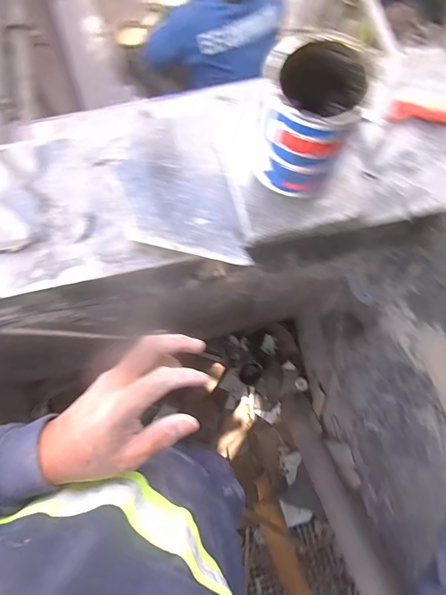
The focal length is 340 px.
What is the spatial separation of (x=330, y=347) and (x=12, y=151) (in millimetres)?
951

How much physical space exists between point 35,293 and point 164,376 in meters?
0.223

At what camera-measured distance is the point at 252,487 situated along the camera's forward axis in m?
1.254

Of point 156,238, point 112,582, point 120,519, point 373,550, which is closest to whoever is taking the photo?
point 112,582

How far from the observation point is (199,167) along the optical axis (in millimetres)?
426

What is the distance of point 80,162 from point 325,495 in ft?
4.404

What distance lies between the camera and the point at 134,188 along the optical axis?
40.3 cm

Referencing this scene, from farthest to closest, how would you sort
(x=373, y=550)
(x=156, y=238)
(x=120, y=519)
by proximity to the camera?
(x=373, y=550), (x=156, y=238), (x=120, y=519)

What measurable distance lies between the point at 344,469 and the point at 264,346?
511 millimetres

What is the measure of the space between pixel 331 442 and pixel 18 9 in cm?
188.0

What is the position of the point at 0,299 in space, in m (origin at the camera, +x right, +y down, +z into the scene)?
(-0.258, 0.002, 0.390)

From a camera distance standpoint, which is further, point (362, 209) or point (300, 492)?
point (300, 492)

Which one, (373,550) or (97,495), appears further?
(373,550)

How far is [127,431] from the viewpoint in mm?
262

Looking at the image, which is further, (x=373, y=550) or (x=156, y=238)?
(x=373, y=550)

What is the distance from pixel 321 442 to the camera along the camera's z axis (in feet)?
4.195

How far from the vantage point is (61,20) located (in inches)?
75.88

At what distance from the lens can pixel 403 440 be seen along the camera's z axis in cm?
76.8

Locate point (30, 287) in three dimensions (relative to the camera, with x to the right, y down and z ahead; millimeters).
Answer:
(-224, -11, 391)

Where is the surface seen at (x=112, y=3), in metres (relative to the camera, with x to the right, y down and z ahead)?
(-0.596, -1.585, 1.810)

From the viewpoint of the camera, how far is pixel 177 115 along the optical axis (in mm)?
1046

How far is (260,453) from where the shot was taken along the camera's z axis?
1.358m

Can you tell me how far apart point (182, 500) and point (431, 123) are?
0.539m
